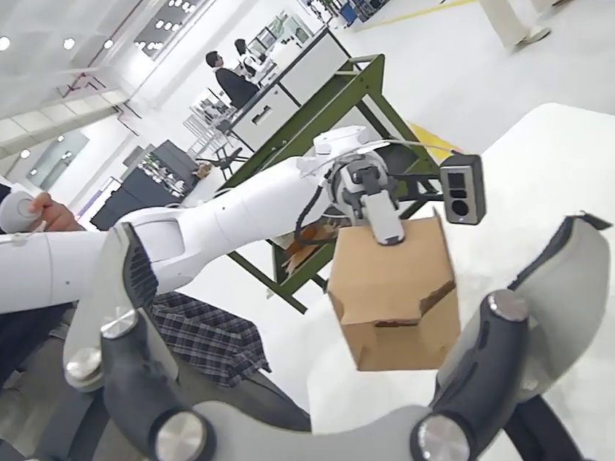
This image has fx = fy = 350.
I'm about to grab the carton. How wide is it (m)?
Maybe 0.081 meters.

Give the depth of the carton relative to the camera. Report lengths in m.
Approximately 0.223 meters.

